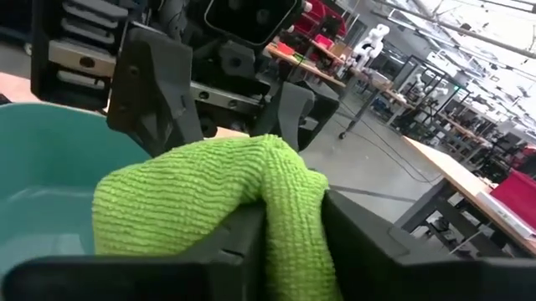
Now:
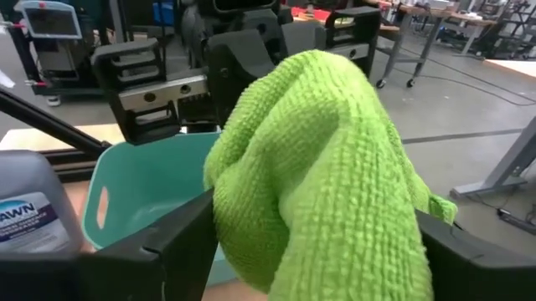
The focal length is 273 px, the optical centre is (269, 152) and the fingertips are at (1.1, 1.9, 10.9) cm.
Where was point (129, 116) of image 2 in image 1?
[51, 67]
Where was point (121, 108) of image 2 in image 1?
[46, 57]
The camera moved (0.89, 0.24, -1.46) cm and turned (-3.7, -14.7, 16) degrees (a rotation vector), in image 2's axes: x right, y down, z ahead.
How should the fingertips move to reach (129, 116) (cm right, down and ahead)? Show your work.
Same point in image 1: (51, 67)
Lens distortion: small
Corrected for the turn = (51, 67) rotated by (3.7, 14.7, -16) degrees = (131, 108)
Shift in y = 108 − 116 = -8 px, too small to triangulate
Depth ≈ 15.6 cm
Right of the camera = (x − centre x) × depth ÷ focal length = (129 − 269) × 15.6 ÷ 273 = -8.0 cm
Down from the camera = (y − centre y) × depth ÷ focal length = (116 − 152) × 15.6 ÷ 273 = -2.1 cm
Offset = (right, down, depth) − fingertips = (-8.0, -2.1, 15.6) − (1.1, 1.9, 10.9) = (-9.1, -4.0, 4.7) cm
Between the fingers? no
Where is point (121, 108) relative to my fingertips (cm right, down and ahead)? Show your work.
Same point in image 1: (46, 57)
Lens distortion: small
Corrected for the turn = (46, 57) rotated by (3.7, 14.7, -16) degrees = (125, 101)
Shift in y = 101 − 108 = -7 px, too small to triangulate
Depth ≈ 15.1 cm
Right of the camera = (x − centre x) × depth ÷ focal length = (121 − 269) × 15.1 ÷ 273 = -8.2 cm
Down from the camera = (y − centre y) × depth ÷ focal length = (108 − 152) × 15.1 ÷ 273 = -2.4 cm
Offset = (right, down, depth) − fingertips = (-8.2, -2.4, 15.1) − (1.1, 1.9, 10.9) = (-9.3, -4.3, 4.2) cm
Between the fingers? no
